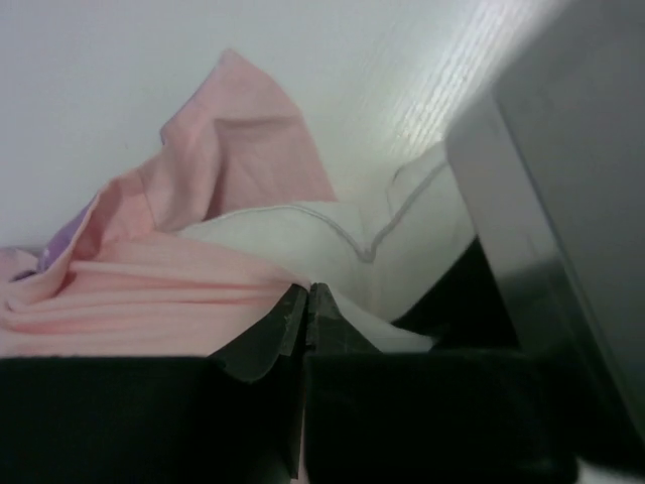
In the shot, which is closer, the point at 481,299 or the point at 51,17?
the point at 481,299

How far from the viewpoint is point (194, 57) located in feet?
1.069

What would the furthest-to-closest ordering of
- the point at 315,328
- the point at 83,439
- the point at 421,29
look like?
the point at 421,29 → the point at 315,328 → the point at 83,439

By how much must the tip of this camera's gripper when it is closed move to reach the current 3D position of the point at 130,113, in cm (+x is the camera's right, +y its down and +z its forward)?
(-16.6, -13.4, 19.4)

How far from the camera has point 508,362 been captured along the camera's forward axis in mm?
35

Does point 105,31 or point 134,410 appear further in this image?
point 105,31

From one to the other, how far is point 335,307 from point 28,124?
0.403 m

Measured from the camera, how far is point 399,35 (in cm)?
28.8

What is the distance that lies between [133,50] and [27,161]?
6.11 inches

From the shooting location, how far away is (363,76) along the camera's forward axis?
293 millimetres

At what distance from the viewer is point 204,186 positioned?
27.0 centimetres

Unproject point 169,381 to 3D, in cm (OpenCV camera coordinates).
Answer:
(-1.3, 1.1, 3.3)

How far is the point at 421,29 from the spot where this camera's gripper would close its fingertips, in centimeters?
23.5

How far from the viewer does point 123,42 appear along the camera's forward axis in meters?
0.336

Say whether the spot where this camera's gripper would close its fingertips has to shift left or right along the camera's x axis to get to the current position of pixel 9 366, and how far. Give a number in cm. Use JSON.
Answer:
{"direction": "left", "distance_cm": 2.2}

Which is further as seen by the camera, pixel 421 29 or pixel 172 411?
pixel 421 29

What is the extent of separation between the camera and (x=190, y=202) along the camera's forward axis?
0.888 ft

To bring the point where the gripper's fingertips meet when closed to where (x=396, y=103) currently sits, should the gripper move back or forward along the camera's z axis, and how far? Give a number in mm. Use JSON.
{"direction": "forward", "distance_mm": 140}

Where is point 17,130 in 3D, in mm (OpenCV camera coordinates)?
(-295, -112, 373)

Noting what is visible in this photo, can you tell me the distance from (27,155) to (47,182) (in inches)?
1.29

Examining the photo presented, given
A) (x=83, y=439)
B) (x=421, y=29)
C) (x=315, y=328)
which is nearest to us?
(x=83, y=439)

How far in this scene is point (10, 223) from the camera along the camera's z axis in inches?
15.34

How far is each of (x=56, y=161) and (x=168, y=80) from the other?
0.140 m

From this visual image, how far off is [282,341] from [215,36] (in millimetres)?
311

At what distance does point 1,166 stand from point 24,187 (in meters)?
0.032

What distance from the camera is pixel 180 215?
0.271 metres

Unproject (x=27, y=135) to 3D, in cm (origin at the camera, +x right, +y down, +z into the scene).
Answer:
(-28.4, -10.7, 37.1)
